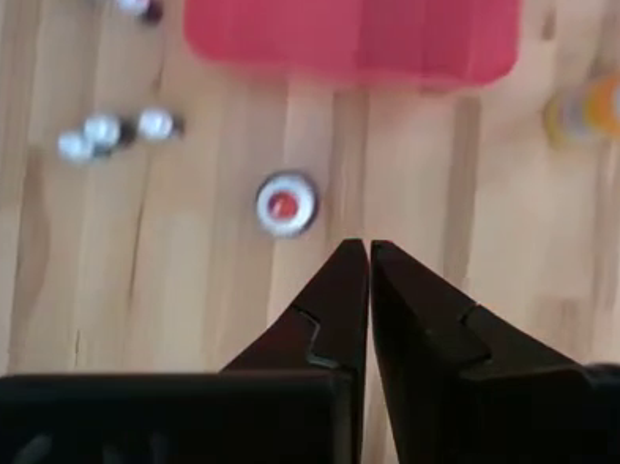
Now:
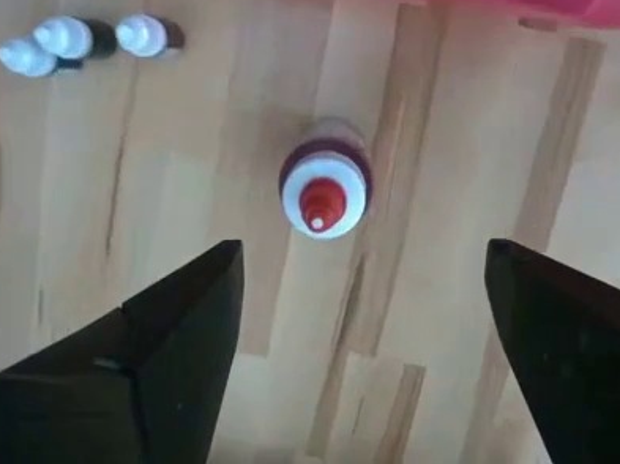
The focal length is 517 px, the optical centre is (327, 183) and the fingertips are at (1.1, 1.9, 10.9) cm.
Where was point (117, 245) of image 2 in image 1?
[138, 288]
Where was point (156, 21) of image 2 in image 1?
[166, 113]
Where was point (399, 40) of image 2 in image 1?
[337, 115]
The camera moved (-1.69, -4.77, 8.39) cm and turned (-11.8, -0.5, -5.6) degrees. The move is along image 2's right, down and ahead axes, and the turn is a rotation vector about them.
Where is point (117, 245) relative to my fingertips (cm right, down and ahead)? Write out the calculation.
In image 1: (138, 288)
Lens distortion: small
Corrected for the turn = (138, 288) rotated by (11.8, 0.5, 5.6) degrees = (142, 162)
Shift in y = 162 − 245 = -83 px
Pixels from centre = 162 − 183 = -21 px
Depth = (focal length × move down − pixels from centre × move ahead) ÷ shift = (517 × (-4.77) − (-21) × 8.39) ÷ (-83) = (-2466.09 − (-176.19)) ÷ (-83) = -2289.9 ÷ (-83) = 27.6 cm
Right of the camera = (x − centre x) × depth ÷ focal length = (117 − 327) × 27.6 ÷ 517 = -11.2 cm
Down from the camera = (y − centre y) × depth ÷ focal length = (245 − 183) × 27.6 ÷ 517 = 3.3 cm
Offset = (right, down, depth) − fingertips = (-11.2, 3.3, 27.6) − (1.1, 1.9, 10.9) = (-12.3, 1.4, 16.7) cm
Is that point where the fingertips would close? no
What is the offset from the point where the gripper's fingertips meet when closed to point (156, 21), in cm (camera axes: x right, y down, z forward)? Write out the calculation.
In image 1: (166, 113)
Lens distortion: small
Corrected for the turn = (166, 113) rotated by (11.8, 0.5, 5.6) degrees = (176, -16)
Shift in y = -16 − 21 = -37 px
Pixels from centre = -16 − 183 = -199 px
Depth = (focal length × move down − pixels from centre × move ahead) ÷ shift = (517 × (-4.77) − (-199) × 8.39) ÷ (-37) = (-2466.09 − (-1669.61)) ÷ (-37) = -796.48 ÷ (-37) = 21.5 cm
Right of the camera = (x − centre x) × depth ÷ focal length = (156 − 327) × 21.5 ÷ 517 = -7.1 cm
Down from the camera = (y − centre y) × depth ÷ focal length = (21 − 183) × 21.5 ÷ 517 = -6.7 cm
Offset = (right, down, depth) − fingertips = (-7.1, -6.7, 21.5) − (1.1, 1.9, 10.9) = (-8.2, -8.6, 10.6) cm
Is that point where the fingertips would close? no
